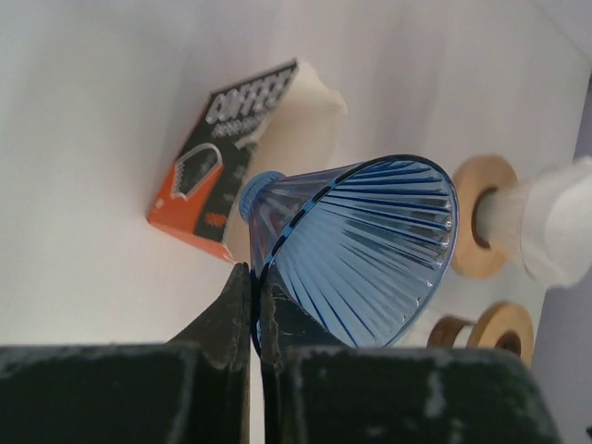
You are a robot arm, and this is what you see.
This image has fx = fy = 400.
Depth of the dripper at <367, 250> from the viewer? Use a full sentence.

The dripper at <367, 250> lies at roughly 18.2cm from the camera.

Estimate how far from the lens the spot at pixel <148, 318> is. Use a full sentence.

The depth of the spot at pixel <148, 318> is 34.9cm.

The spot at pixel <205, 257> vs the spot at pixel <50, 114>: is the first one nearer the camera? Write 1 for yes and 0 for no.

0

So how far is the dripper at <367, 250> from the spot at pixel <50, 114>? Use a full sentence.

Going straight from the dripper at <367, 250> to the spot at pixel <50, 114> covers 26.2cm.

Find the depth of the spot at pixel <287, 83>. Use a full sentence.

The estimated depth of the spot at pixel <287, 83> from the camera is 26.1cm.

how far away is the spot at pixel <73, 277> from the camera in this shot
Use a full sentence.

In this image, the depth of the spot at pixel <73, 277> is roughly 30.8cm.

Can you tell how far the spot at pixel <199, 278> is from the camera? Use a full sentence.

From where the picture was taken, the spot at pixel <199, 278> is about 37.5cm away.

